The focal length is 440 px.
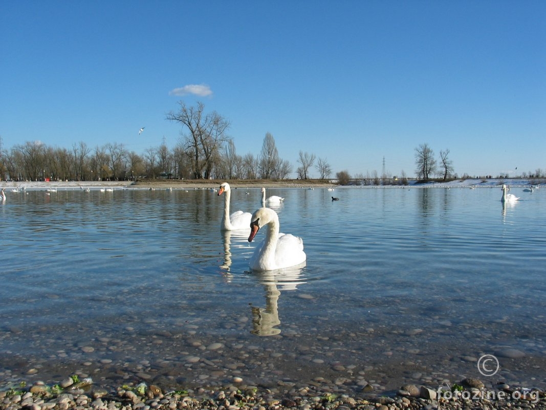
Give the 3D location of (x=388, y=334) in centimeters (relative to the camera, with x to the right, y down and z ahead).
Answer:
(122, 137, 472)

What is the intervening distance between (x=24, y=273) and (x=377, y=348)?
20.2 feet

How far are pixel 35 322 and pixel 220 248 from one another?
5.78 m

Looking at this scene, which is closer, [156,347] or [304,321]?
[156,347]

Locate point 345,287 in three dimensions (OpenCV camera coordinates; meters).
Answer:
(1.09, 1.25, 6.73)

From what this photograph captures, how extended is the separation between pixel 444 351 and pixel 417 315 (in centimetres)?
105

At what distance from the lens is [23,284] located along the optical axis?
6.80 meters

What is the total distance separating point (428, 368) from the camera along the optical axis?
3.95 m

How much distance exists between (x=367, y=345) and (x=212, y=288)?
9.49 feet

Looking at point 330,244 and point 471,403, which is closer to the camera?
point 471,403

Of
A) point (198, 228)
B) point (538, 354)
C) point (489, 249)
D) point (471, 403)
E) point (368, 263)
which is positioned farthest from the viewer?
point (198, 228)

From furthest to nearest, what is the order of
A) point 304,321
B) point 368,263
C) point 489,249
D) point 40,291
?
1. point 489,249
2. point 368,263
3. point 40,291
4. point 304,321

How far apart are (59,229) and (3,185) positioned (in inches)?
2599

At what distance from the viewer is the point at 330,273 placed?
25.6 ft

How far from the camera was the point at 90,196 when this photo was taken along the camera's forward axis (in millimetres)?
39344

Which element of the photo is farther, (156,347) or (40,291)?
(40,291)

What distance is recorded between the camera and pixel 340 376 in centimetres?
376

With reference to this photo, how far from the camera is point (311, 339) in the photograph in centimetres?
460

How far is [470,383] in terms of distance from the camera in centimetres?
360

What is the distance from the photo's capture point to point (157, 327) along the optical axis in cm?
493

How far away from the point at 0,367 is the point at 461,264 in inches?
300

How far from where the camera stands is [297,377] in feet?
12.3

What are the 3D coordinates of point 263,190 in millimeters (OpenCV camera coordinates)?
(-544, -787, 24891)
